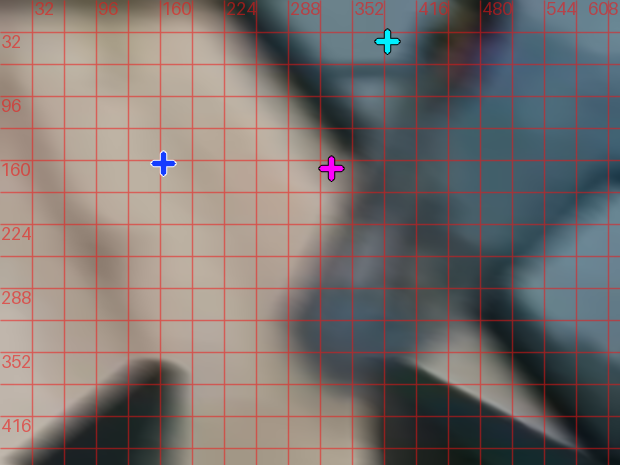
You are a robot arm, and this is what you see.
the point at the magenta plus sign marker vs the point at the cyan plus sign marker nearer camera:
The point at the magenta plus sign marker.
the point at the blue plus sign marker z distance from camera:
43.7 cm.
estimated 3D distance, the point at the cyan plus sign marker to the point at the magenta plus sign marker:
198.4 cm.
